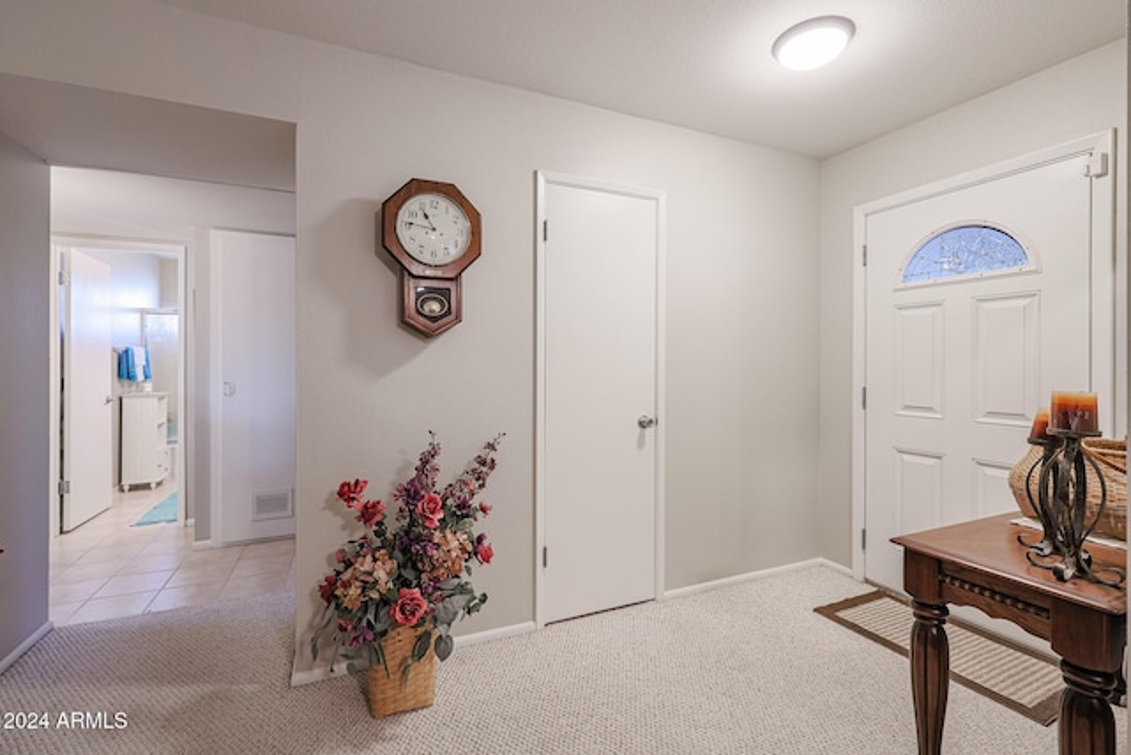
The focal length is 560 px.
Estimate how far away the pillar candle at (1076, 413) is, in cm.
129.3
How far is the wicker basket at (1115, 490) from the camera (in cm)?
156.8
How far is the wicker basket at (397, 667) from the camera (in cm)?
187.8
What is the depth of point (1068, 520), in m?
1.34
